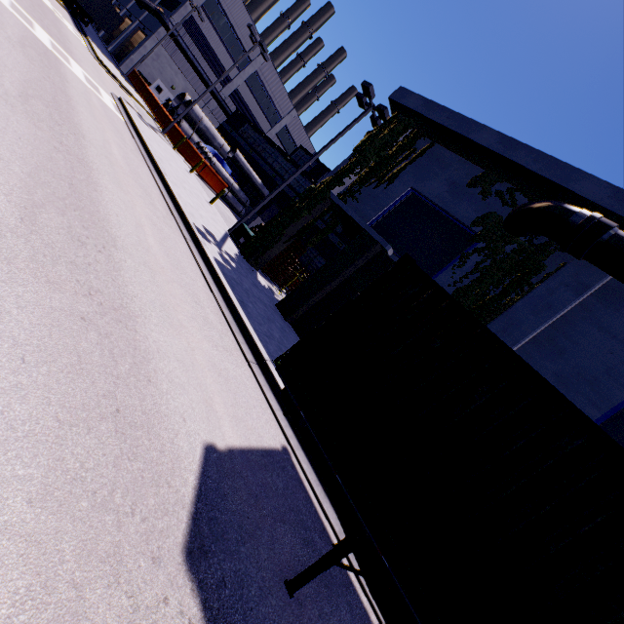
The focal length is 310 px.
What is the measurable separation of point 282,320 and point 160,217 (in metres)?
5.59

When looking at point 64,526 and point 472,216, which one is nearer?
point 64,526

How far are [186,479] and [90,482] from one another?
1.05m

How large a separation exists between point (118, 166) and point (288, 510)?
10.1 m

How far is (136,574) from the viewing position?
7.77ft

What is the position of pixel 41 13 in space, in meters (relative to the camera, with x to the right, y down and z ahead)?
(-14.21, -15.70, 16.39)

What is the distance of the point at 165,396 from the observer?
4008 millimetres

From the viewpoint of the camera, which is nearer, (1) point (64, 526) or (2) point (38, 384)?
(1) point (64, 526)

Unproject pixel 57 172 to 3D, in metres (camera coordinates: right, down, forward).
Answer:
(-4.68, -2.57, 5.73)

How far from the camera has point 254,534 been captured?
3.67 meters

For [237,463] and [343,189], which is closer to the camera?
[237,463]

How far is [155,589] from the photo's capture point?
2404 mm

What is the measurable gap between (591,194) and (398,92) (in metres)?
9.26

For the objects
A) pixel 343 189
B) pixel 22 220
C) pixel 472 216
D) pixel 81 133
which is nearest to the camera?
pixel 22 220

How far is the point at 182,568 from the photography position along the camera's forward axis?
269cm

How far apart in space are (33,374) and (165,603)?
217 cm

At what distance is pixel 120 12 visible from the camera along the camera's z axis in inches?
1625

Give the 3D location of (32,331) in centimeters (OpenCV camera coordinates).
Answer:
(-272, 19, 304)

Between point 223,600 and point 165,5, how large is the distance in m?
52.0

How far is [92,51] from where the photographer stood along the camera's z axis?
23375mm

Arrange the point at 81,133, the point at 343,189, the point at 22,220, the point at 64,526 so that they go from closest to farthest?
1. the point at 64,526
2. the point at 22,220
3. the point at 81,133
4. the point at 343,189

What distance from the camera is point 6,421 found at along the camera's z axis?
2.34 metres

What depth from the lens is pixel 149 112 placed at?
25.7 metres
